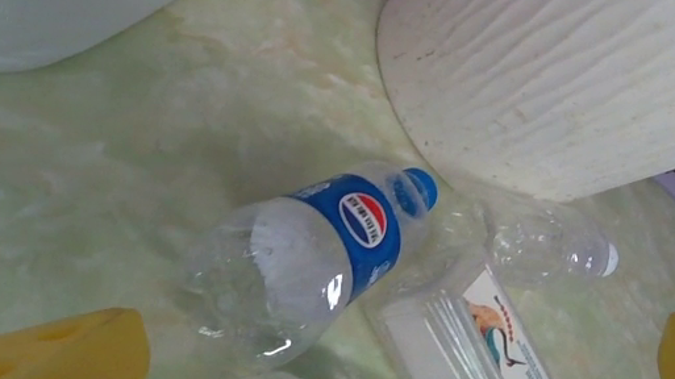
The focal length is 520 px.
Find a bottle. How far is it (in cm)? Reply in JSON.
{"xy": [283, 265], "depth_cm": 19.1}
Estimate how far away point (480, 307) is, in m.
0.250
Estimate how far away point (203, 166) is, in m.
0.253
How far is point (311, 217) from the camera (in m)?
0.210
